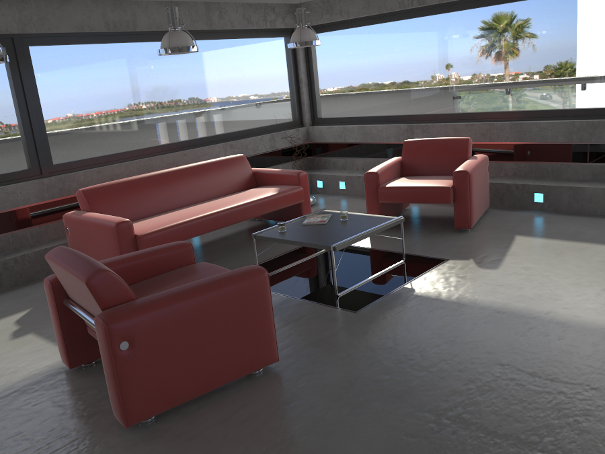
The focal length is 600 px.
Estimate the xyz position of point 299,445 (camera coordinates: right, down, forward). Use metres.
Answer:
(-0.01, 1.09, 2.95)

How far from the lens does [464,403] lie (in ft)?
10.4

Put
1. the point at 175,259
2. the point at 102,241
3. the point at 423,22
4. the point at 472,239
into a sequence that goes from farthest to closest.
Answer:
1. the point at 423,22
2. the point at 472,239
3. the point at 102,241
4. the point at 175,259

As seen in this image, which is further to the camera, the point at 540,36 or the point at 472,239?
the point at 540,36

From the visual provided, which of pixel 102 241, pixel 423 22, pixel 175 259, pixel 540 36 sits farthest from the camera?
pixel 423 22

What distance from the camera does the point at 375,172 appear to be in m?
6.56

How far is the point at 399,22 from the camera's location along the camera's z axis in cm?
809

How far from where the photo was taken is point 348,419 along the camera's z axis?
10.3 feet

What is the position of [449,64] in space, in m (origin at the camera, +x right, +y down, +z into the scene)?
(1.91, -2.11, 7.76)

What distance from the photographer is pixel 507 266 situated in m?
5.14

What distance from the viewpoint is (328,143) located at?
921 cm

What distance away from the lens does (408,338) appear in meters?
3.98

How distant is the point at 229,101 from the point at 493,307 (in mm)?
5295

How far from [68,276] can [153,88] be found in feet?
14.9

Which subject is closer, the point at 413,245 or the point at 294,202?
the point at 413,245

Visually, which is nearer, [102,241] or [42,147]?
[102,241]

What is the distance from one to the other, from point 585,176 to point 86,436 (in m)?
5.90

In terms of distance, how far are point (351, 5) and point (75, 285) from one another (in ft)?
20.6

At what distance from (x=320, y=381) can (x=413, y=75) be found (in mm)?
5654

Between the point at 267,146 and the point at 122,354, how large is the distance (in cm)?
603

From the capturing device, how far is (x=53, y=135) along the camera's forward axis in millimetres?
6613

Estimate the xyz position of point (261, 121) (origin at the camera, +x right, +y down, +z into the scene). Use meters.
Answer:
(-0.61, -1.57, 8.89)

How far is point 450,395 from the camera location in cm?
325
